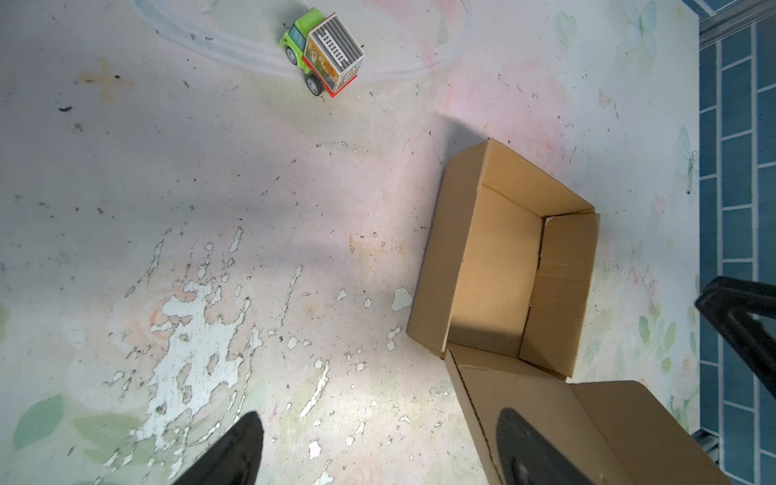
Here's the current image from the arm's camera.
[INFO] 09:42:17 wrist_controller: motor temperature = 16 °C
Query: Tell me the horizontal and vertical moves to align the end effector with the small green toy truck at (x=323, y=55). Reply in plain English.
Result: 3.2cm to the left and 12.2cm up should do it.
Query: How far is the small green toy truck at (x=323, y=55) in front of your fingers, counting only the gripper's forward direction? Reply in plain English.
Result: It's 15.0cm.
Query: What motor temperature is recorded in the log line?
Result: The recorded motor temperature is 16 °C.
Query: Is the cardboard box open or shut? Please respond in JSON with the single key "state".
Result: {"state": "open"}
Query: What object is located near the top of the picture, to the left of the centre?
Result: It is a small green toy truck.
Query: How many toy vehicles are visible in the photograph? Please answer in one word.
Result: One
